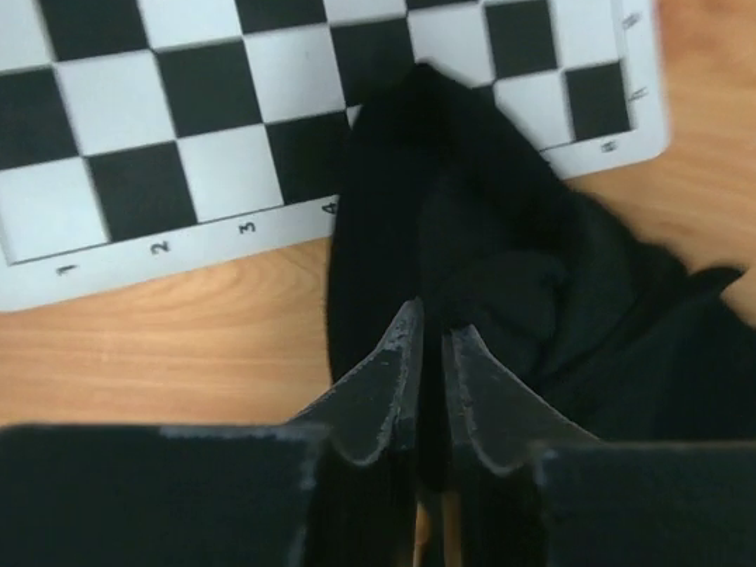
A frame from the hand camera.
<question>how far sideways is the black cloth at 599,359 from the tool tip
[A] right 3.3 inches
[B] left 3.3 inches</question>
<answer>[A] right 3.3 inches</answer>
